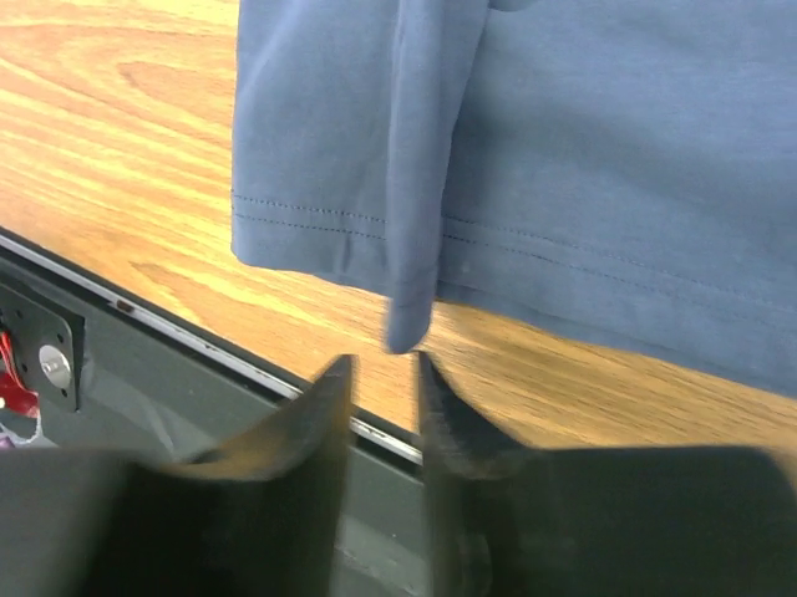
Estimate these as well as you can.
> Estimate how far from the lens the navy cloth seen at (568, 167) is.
14.8 cm
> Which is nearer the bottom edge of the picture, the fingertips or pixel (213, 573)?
pixel (213, 573)
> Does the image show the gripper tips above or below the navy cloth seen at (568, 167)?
below
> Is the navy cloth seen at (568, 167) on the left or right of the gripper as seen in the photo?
right
